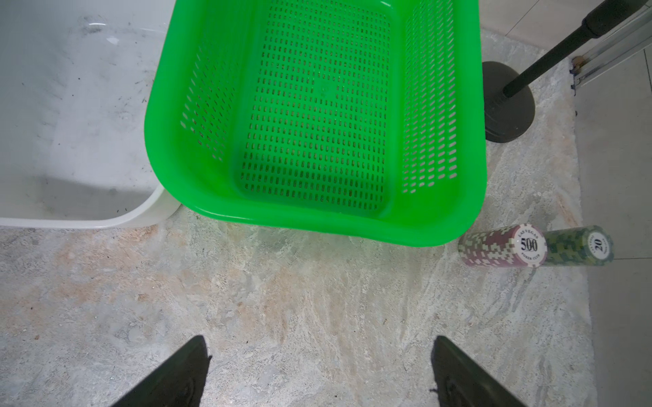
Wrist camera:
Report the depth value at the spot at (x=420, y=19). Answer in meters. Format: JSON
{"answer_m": 0.288}

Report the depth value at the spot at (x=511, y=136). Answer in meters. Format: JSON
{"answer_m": 0.316}

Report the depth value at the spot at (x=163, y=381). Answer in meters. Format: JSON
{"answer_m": 0.070}

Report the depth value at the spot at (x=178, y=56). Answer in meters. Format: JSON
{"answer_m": 0.172}

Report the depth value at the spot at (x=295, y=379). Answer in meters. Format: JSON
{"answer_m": 0.231}

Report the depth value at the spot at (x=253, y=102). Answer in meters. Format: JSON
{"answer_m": 0.274}

